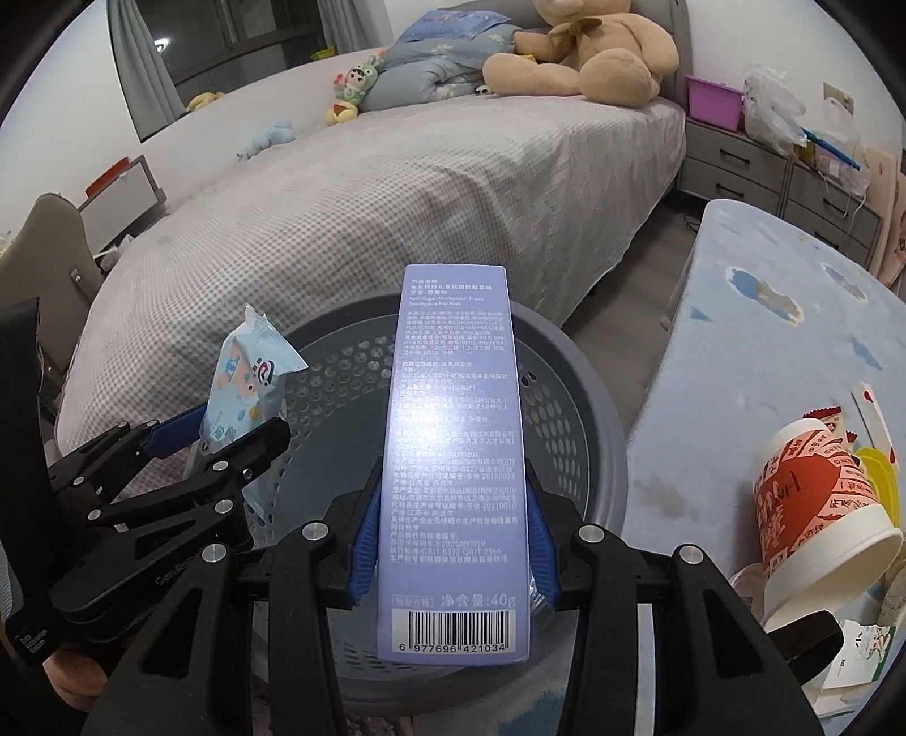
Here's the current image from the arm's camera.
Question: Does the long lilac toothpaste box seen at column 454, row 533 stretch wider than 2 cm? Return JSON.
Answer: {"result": true}

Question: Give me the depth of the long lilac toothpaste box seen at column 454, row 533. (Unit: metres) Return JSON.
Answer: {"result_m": 0.092}

